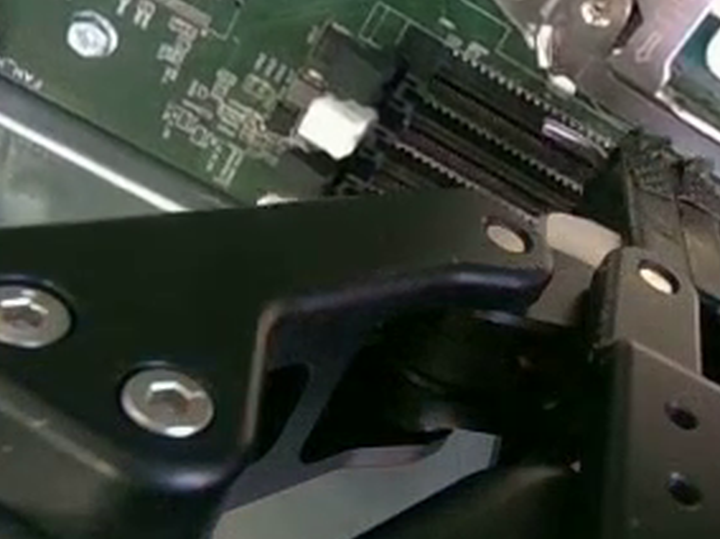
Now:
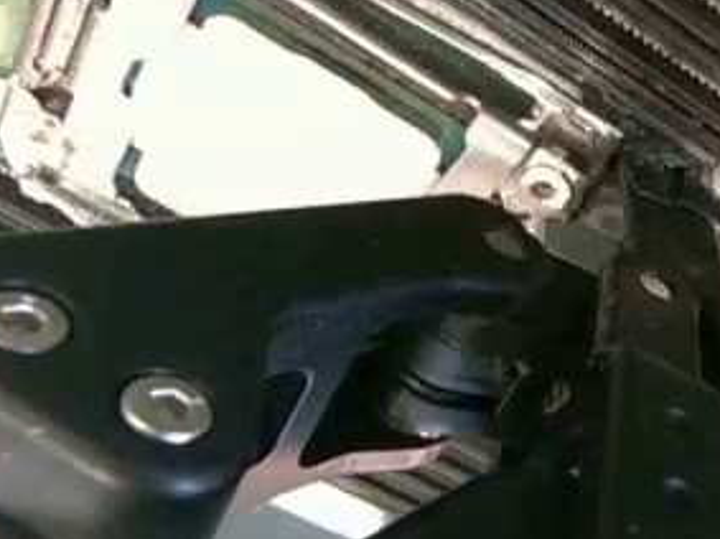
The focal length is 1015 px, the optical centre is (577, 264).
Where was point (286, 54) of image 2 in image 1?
out of view
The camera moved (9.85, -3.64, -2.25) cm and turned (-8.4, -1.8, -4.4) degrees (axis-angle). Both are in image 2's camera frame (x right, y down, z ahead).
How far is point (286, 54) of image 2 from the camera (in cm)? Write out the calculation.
In image 1: out of view, so can't triangulate
Estimated depth ≈ 14.2 cm
